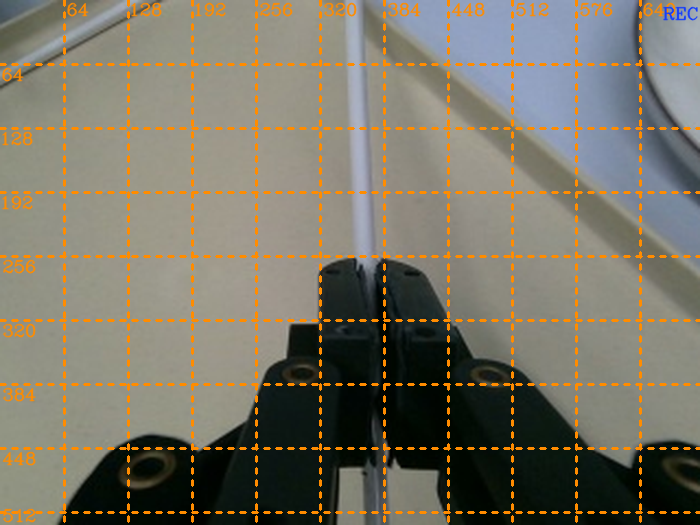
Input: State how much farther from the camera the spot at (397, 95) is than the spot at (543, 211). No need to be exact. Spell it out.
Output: three centimetres
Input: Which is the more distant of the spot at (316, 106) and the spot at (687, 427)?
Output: the spot at (316, 106)
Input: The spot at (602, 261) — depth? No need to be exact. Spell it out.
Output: seventeen centimetres
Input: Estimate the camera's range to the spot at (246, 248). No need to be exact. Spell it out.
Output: nineteen centimetres
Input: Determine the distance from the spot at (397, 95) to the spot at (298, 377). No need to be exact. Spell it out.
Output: seventeen centimetres
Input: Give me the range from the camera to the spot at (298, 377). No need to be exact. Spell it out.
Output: seven centimetres
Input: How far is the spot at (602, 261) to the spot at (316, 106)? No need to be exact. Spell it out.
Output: thirteen centimetres
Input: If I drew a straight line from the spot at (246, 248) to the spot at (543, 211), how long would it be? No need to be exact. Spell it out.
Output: twelve centimetres
